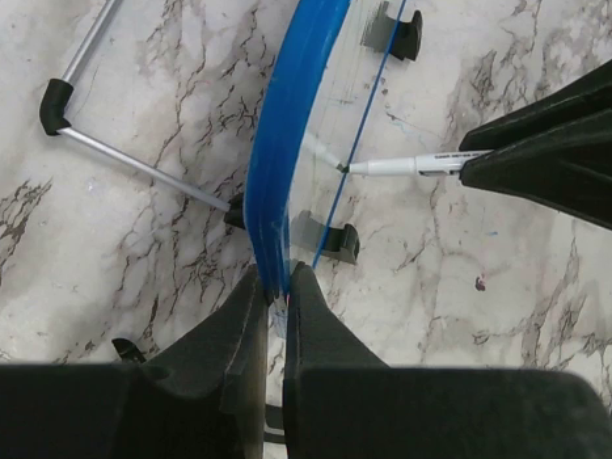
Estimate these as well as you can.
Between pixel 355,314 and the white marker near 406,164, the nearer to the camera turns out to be the white marker near 406,164.
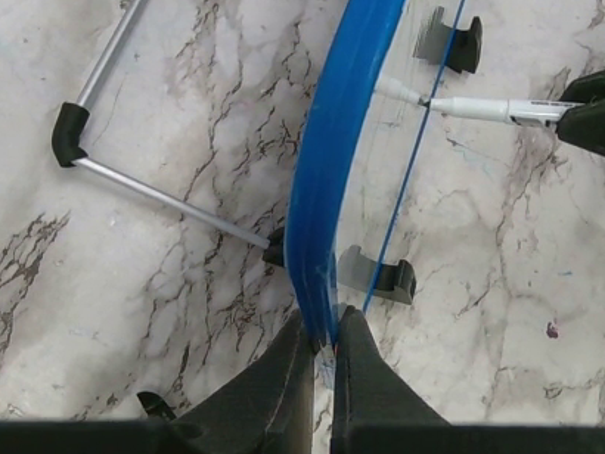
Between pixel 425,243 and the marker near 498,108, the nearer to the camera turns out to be the marker near 498,108.
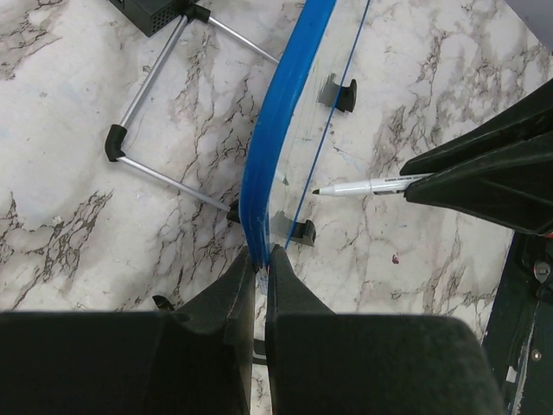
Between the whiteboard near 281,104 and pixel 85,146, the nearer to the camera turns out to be the whiteboard near 281,104.
